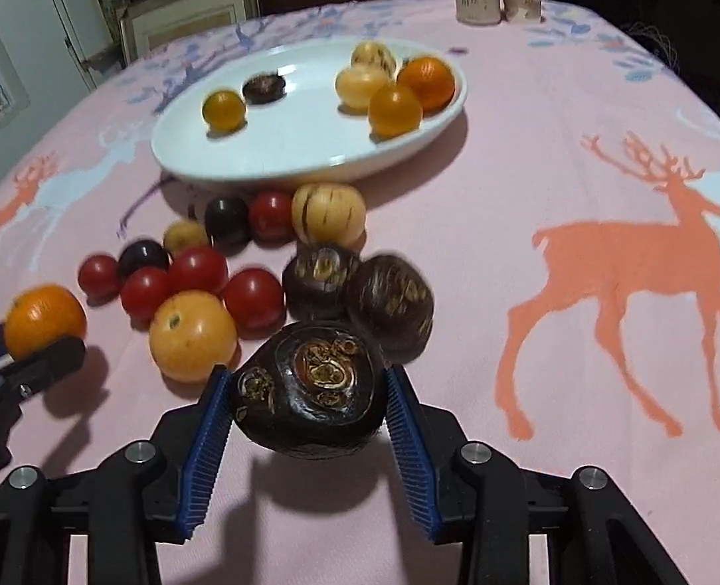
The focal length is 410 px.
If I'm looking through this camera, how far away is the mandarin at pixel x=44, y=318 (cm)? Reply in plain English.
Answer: 14.5 cm from the camera.
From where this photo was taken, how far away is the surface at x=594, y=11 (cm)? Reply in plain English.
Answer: The surface at x=594, y=11 sits about 91.7 cm away.
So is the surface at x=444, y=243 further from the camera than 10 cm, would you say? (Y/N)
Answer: Y
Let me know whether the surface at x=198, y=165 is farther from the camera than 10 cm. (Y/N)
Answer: Y
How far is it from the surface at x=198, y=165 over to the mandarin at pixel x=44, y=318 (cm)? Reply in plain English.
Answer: approx 18.1 cm
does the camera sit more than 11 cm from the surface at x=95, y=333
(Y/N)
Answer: Y
